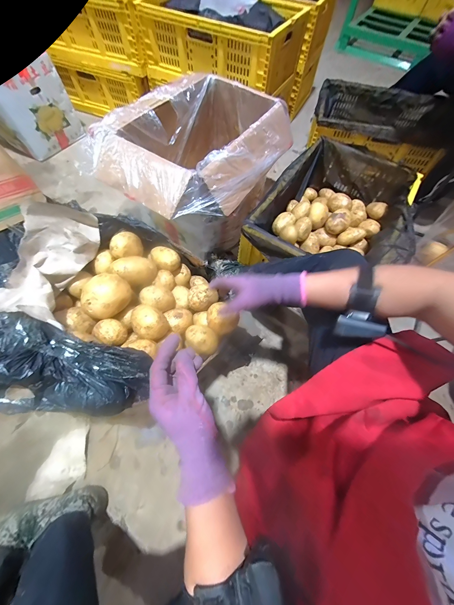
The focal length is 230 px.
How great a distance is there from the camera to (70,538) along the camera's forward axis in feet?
1.328

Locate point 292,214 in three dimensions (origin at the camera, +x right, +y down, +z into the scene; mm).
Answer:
(238, -321, 844)

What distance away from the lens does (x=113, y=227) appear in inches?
21.12

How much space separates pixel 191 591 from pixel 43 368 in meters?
0.336

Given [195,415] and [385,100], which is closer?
[195,415]

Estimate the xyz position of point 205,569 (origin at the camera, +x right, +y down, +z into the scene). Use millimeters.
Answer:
(-20, 250, 216)

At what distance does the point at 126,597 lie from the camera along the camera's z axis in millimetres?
495

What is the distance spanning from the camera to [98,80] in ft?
3.916

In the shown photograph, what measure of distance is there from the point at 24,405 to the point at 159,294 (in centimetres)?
29.1

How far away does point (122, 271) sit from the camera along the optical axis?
0.494 metres

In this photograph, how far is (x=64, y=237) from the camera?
1.526 ft

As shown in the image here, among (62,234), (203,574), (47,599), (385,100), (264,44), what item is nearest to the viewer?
(203,574)

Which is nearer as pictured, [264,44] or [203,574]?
[203,574]

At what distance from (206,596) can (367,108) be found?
189.9cm

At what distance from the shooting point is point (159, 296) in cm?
51.1

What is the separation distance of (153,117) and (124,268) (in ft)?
1.660

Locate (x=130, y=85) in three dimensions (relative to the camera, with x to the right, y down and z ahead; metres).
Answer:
(-0.474, -1.073, 1.140)

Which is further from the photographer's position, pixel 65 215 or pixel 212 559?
pixel 65 215

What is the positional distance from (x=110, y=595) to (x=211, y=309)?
0.648m

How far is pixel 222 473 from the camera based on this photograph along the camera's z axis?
0.801 feet

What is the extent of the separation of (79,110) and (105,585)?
6.487 feet

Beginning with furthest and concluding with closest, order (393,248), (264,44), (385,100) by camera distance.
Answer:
(385,100), (264,44), (393,248)

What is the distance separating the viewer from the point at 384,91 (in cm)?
122.9
